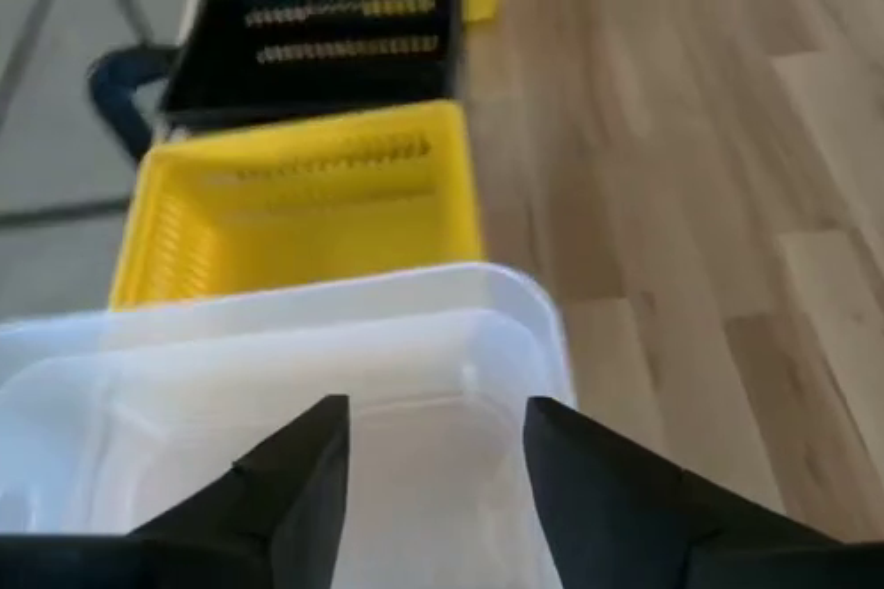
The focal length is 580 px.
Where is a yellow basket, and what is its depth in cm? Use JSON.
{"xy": [327, 197], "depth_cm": 31.7}
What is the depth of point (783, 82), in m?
0.380
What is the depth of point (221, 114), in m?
0.303
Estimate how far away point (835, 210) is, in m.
0.330
